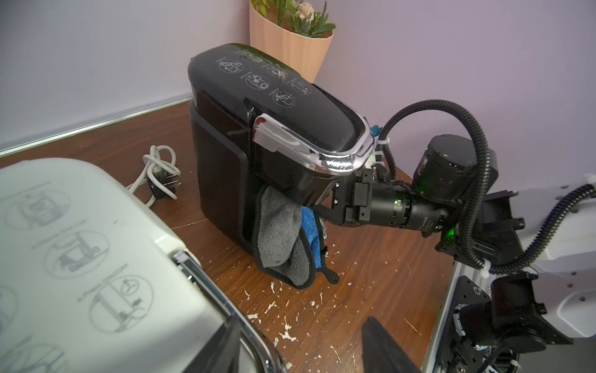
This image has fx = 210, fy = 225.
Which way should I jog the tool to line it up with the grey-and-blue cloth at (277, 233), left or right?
left
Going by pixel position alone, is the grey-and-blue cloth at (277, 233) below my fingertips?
no
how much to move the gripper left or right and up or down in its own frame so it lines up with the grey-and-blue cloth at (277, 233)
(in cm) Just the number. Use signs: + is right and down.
[-2.4, 5.9]
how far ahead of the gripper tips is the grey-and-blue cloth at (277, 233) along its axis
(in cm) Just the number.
14.1
